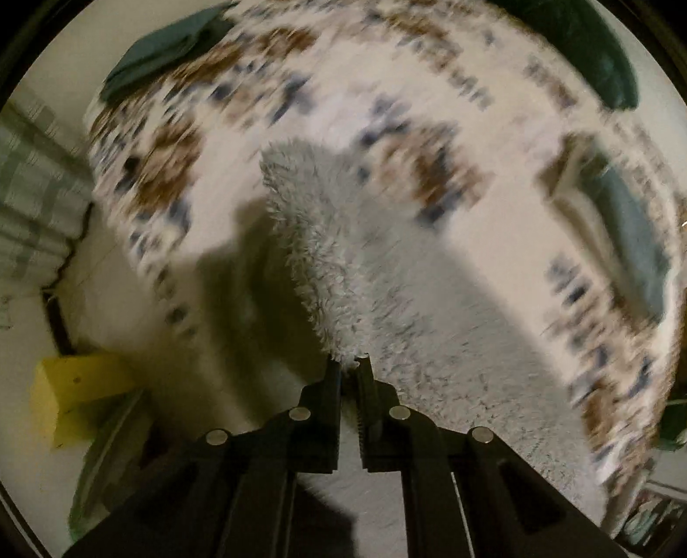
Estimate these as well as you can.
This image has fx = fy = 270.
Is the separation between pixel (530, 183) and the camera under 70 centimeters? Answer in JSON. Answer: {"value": true}
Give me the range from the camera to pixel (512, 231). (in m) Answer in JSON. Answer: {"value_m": 0.279}
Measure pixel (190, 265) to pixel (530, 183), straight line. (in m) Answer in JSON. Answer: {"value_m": 0.471}
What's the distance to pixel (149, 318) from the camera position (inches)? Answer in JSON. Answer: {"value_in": 11.7}
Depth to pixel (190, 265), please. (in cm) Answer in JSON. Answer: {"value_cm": 29.2}
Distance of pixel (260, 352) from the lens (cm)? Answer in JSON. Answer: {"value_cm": 27.1}
